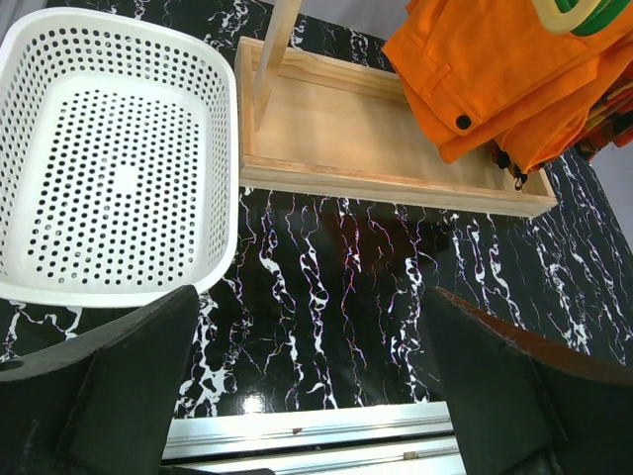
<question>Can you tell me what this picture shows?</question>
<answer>A gripper reaches over a dark marbled surface that holds a white plastic basket and a shallow wooden tray with orange fabric hanging over one end.</answer>
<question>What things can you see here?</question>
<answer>White basket, wooden tray, orange fabric, dark marbled surface, black gripper fingers</answer>
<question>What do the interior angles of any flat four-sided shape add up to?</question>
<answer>They add up to 360 degrees.</answer>
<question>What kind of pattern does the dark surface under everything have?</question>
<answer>It has a black marble-like pattern with jagged white and purplish veins.</answer>
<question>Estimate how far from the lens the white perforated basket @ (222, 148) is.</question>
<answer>47.1 cm</answer>
